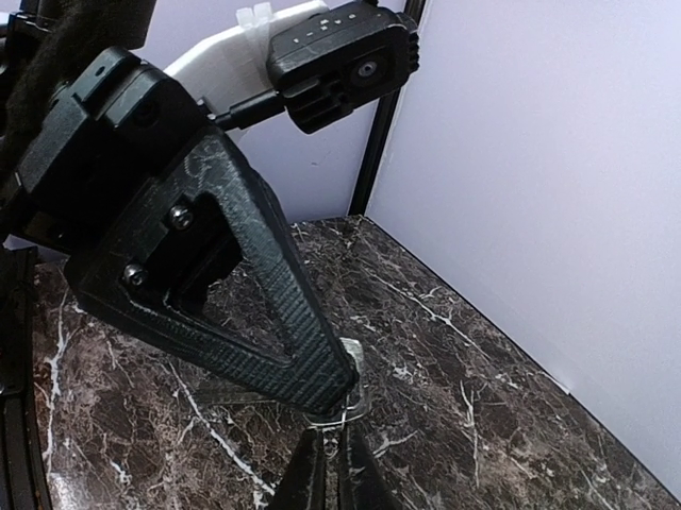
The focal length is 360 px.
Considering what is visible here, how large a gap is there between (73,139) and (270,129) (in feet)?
2.085

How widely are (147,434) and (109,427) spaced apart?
0.146ft

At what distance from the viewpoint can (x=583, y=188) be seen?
1.571ft

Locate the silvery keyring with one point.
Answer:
(360, 391)

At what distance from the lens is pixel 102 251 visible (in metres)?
0.090

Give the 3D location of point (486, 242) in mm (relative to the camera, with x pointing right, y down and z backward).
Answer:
(296, -25, -647)

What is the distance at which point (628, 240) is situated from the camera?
42.8cm

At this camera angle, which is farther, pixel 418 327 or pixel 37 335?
pixel 418 327

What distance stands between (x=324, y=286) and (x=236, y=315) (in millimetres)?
164

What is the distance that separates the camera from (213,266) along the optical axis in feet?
0.377

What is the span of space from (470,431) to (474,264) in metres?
0.352

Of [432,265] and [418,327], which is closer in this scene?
[418,327]

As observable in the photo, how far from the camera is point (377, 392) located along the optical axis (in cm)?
44.9

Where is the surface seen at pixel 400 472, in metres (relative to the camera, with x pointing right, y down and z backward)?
(0.079, 0.243, -0.355)

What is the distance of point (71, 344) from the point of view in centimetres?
37.9

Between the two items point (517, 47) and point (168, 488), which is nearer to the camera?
point (168, 488)

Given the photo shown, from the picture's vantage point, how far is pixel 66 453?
0.269 metres

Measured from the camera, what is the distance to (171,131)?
8.6 centimetres
